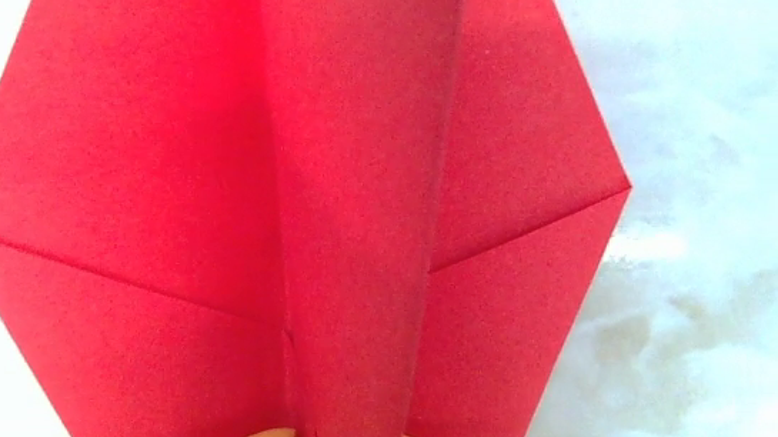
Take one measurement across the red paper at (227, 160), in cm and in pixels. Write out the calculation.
True size ≈ 9.8 cm
Opposite edges: (8, 67), (576, 310)
Size in pixels = sqrt((576 - 8)^2 + (310 - 67)^2) = 618 px
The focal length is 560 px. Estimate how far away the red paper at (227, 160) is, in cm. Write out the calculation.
Depth = focal length * true size / size in pixels = 560 * 9.8 / 618 = 8.9 cm
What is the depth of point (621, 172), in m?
0.090
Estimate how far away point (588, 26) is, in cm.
8.9
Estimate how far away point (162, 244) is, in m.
0.093
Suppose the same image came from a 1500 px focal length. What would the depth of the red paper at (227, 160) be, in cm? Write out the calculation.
Depth = focal length * true size / size in pixels = 1500 * 9.8 / 618 = 23.8 cm
